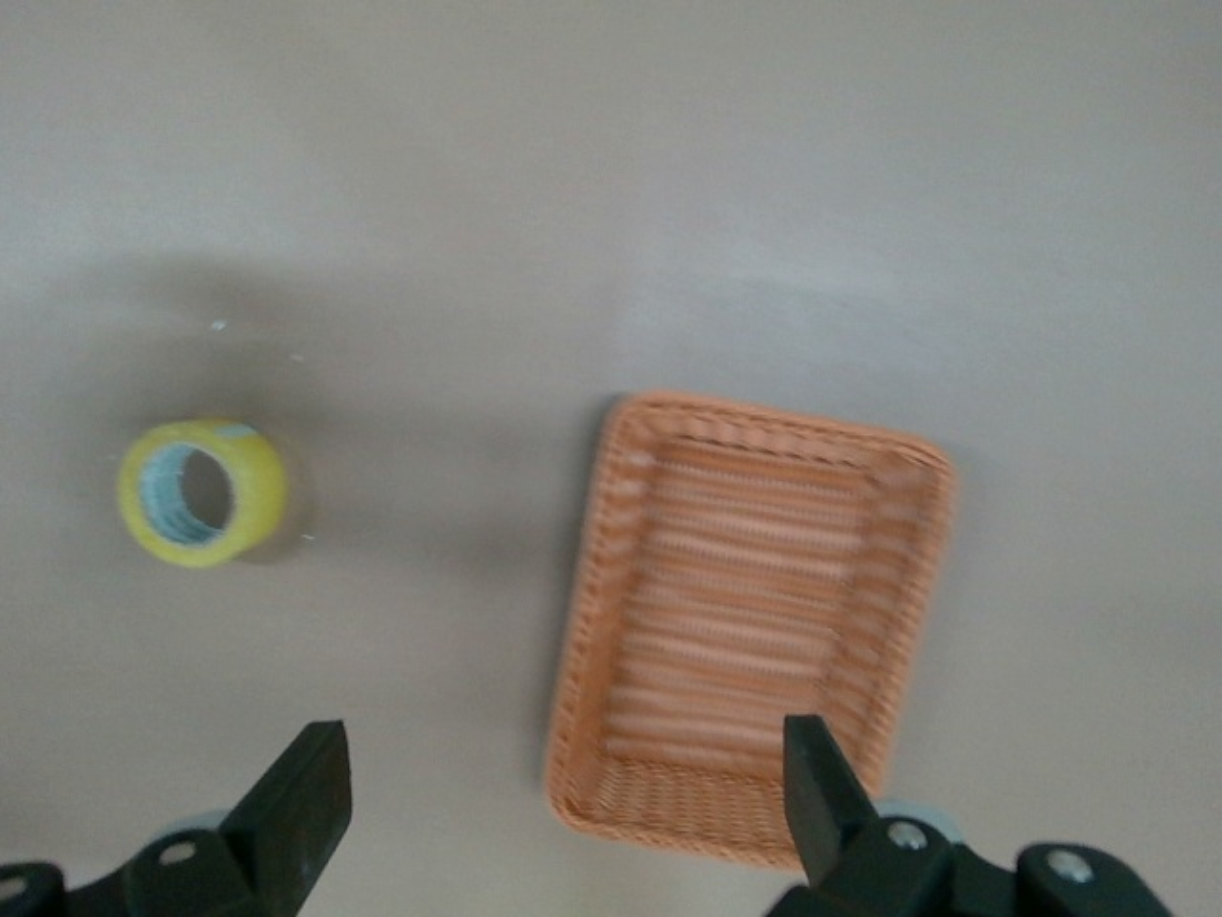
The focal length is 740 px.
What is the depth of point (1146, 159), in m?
0.524
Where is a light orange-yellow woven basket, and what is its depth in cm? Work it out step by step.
Pixel: (760, 549)
Edges: (706, 853), (787, 414)
Size in pixels = sqrt((787 - 706)^2 + (853 - 414)^2) = 446 px
Actual size: about 34.1 cm
Distance = focal length * actual size / size in pixels = 740 * 34.1 / 446 = 56.6 cm
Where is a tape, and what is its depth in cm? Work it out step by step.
Pixel: (155, 507)
Edges: (193, 420), (211, 566)
Size in pixels = sqrt((211 - 193)^2 + (566 - 420)^2) = 147 px
Actual size: about 11.1 cm
Distance = focal length * actual size / size in pixels = 740 * 11.1 / 147 = 55.9 cm
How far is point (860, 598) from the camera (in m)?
0.568
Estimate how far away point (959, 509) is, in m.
0.569
